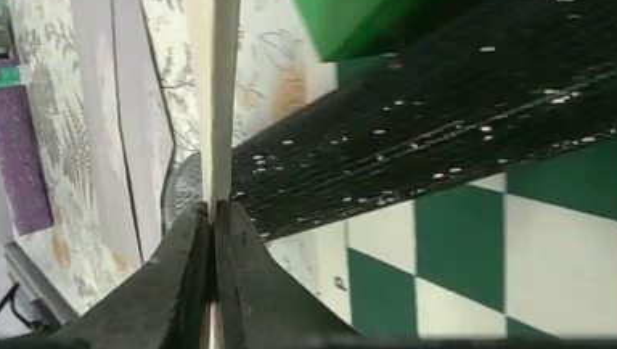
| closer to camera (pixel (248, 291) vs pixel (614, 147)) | Pixel (248, 291) |
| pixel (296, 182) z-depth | 226mm |
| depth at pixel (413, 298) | 248mm |
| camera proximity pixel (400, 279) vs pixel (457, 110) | Pixel (457, 110) |
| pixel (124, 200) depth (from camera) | 484mm |
